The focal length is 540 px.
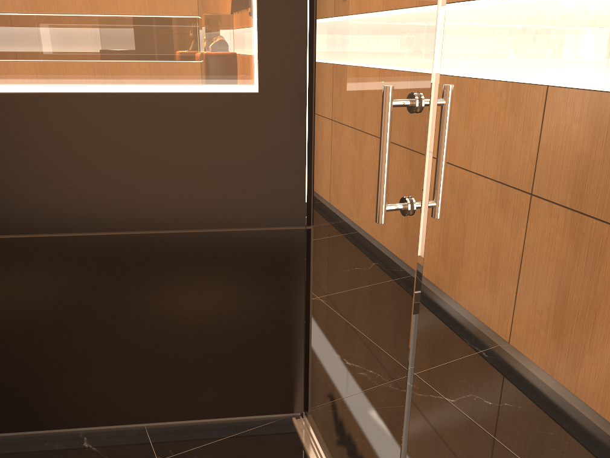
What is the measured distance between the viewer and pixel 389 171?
1361 millimetres

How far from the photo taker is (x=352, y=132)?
5.15 feet

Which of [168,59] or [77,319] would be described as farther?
[77,319]

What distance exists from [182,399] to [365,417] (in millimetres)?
969

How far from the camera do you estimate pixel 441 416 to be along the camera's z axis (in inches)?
97.5

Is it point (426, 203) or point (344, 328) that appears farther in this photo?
point (344, 328)

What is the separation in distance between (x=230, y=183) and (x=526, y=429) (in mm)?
1699

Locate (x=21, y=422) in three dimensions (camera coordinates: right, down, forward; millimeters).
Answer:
(-1192, 813, 2251)

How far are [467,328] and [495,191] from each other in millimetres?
883

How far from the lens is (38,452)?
2.23 m

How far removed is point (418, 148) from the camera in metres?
1.21

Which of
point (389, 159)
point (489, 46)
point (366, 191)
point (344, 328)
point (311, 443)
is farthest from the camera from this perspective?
point (489, 46)

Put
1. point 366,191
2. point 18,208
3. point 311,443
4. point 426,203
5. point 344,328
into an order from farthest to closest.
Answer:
point 311,443
point 18,208
point 344,328
point 366,191
point 426,203

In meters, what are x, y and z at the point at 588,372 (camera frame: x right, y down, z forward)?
(1.25, 0.63, 2.37)

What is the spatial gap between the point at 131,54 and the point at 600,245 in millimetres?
1994

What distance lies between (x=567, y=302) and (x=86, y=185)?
6.96 ft

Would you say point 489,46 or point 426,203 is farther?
point 489,46

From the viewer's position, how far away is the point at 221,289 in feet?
7.09

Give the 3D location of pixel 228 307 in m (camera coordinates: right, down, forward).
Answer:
(-0.31, 0.32, 2.19)

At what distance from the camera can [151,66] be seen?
1.86 metres

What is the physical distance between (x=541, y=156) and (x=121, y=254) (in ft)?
6.34

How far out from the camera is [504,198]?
2813 millimetres

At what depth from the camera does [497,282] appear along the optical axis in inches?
116
